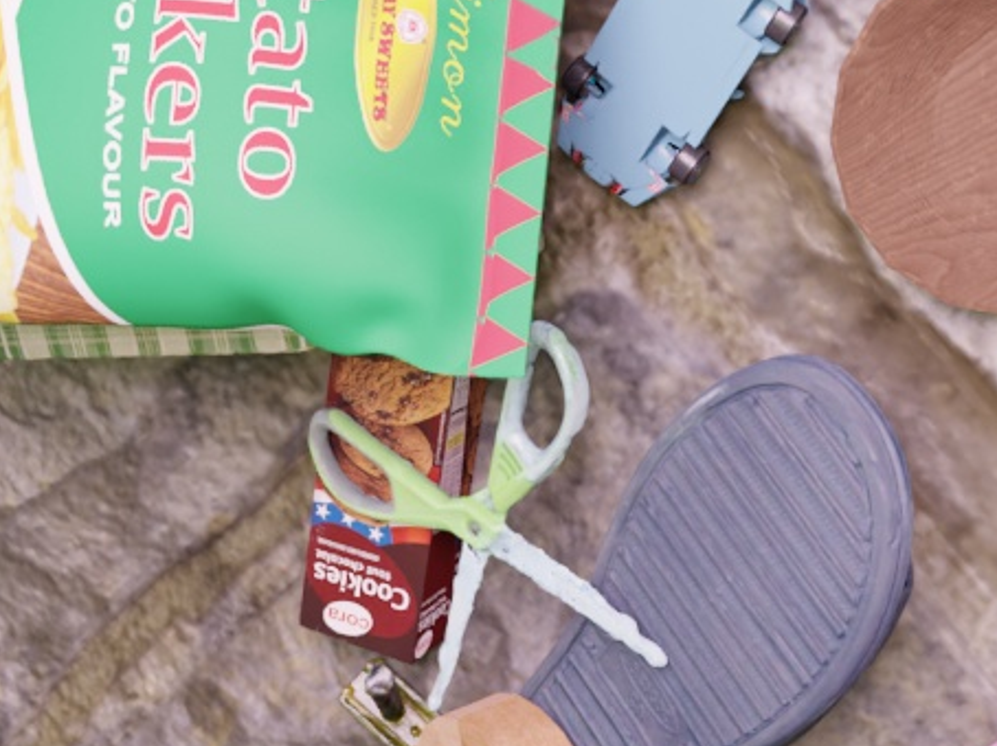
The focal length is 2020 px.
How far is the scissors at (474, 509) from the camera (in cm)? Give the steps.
Edges: (547, 322), (648, 663)
Real span across the view ≈ 12.6 cm
Span in the image = √((648 - 547)² + (663 - 322)²) = 356 px
Distance from the camera = focal length × real span / span in the image = 2020 × 12.6 / 356 = 71.5 cm
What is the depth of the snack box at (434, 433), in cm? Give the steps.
Edges: (413, 366), (357, 646)
Real span across the view ≈ 11.0 cm
Span in the image = √((413 - 357)² + (646 - 366)²) = 286 px
Distance from the camera = focal length × real span / span in the image = 2020 × 11.0 / 286 = 77.7 cm
